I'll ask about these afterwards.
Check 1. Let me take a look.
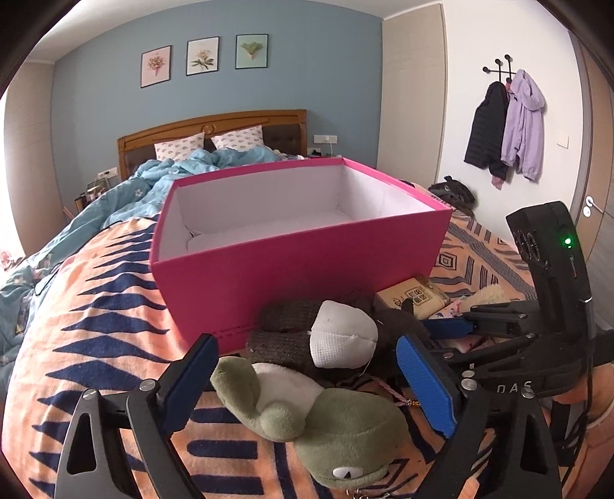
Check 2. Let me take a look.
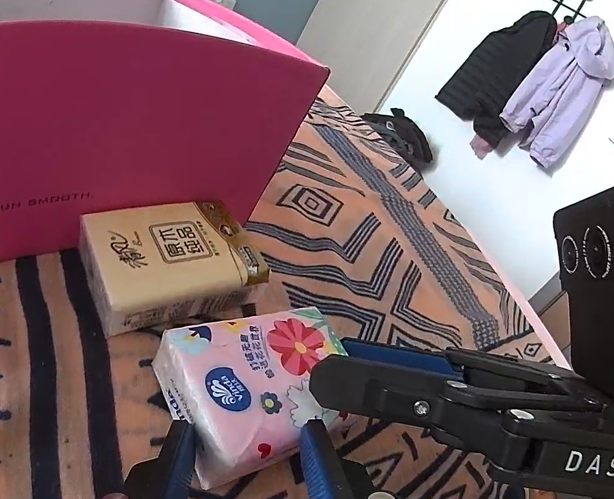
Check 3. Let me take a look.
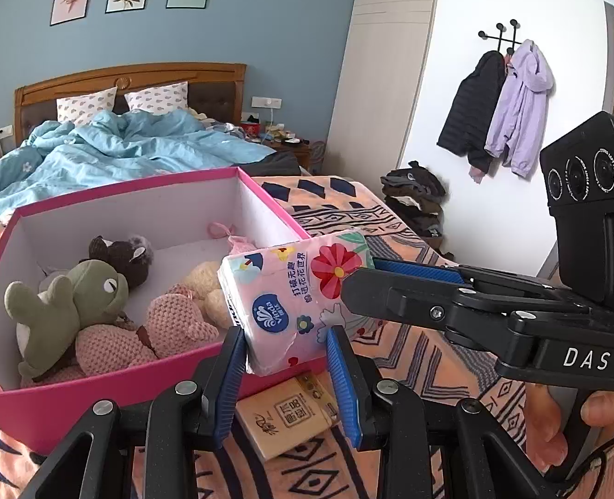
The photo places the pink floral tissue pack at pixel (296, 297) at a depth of 120 mm.
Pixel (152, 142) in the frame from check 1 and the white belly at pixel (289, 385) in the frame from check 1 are 2265 mm apart.
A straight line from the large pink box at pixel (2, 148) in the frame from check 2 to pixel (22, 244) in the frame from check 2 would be 51 mm long.
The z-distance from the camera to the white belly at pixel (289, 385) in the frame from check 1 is 127 mm.
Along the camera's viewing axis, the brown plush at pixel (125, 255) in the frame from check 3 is 248 mm out.
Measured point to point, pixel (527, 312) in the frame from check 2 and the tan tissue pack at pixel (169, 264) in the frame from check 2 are 455 mm apart.
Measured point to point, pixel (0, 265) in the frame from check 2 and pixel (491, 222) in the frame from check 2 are 1597 mm apart.
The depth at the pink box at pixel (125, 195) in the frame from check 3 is 272 mm.
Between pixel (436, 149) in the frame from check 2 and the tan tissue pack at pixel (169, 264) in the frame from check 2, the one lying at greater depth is pixel (436, 149) in the frame from check 2.
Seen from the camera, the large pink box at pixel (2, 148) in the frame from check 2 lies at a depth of 98 mm.
